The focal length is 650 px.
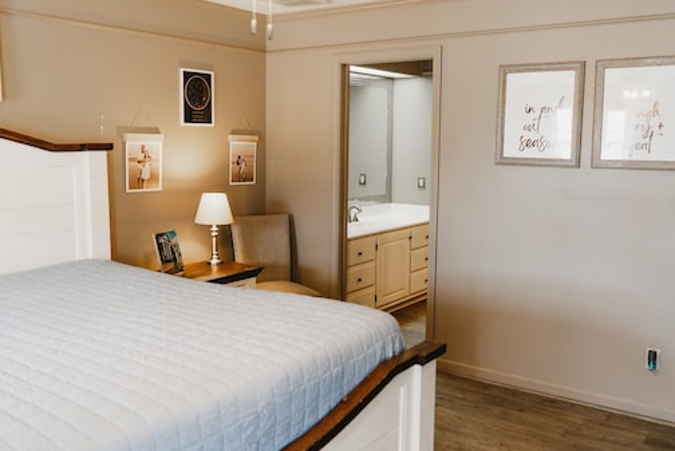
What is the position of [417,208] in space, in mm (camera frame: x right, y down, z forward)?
(750, -165, 6151)

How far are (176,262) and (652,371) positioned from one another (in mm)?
2685

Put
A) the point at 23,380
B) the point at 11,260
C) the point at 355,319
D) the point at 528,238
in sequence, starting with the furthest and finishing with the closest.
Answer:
the point at 528,238 → the point at 11,260 → the point at 355,319 → the point at 23,380

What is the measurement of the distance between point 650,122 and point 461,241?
4.03 feet

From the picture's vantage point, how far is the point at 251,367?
1773 mm

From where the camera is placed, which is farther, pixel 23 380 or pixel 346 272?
pixel 346 272

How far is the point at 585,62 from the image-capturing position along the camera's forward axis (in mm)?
3492

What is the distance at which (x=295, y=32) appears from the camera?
4520mm

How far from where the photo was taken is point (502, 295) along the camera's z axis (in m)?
3.88

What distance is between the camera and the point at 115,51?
3606 millimetres

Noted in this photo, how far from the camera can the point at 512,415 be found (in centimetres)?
353

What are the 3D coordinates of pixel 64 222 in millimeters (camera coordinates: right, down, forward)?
(-1408, -14, 3328)

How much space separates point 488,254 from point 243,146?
5.96 ft

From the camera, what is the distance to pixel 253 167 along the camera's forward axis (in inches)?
183

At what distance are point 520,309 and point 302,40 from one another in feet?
7.56

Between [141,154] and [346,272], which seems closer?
[141,154]

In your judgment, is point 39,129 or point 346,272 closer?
point 39,129

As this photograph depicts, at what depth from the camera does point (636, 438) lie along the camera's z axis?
3.28m

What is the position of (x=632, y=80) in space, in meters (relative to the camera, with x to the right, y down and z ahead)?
(1.52, -0.75, 3.37)

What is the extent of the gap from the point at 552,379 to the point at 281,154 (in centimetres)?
233

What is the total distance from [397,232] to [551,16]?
2248mm

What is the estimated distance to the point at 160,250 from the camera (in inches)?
148

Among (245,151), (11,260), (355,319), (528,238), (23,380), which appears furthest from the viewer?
(245,151)
